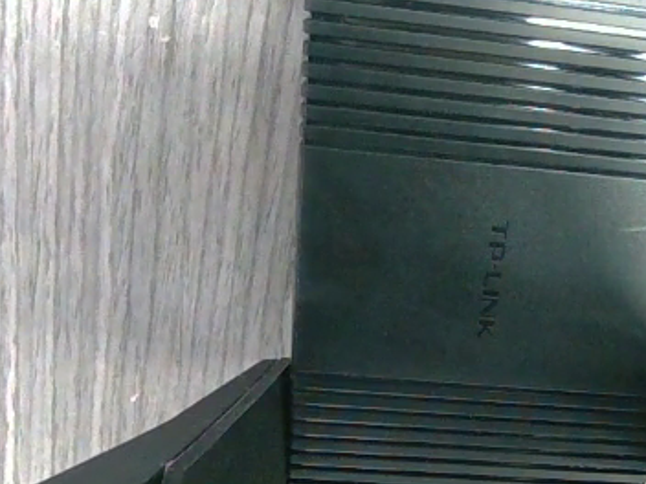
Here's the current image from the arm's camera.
Depth-wise, which is further back, the point at x=309, y=132 or the point at x=68, y=395?
The point at x=68, y=395.

distance from the point at x=507, y=442 to the point at x=520, y=200? (in cm) Roughly is fine. Don't use digits.
Four centimetres.

i need the depth for the point at x=520, y=200
(in cm) Roughly is fine. Don't use digits.
Twelve centimetres.

Is the point at x=507, y=442 nearer to the point the photo was taken from than the point at x=545, y=39?
Nope.

Tell me the distance between the point at x=314, y=215 and the point at x=545, y=39. (in cm) Roughly is fine. Don't use digits.
Four centimetres.

What's the camera depth reading for the point at x=314, y=215? (in cm) Roughly is fine. Don't use digits.
Twelve centimetres.

What distance separates the point at x=452, y=242 from the camera? (in cm) Roughly is fine. Don't use digits.
Twelve centimetres.

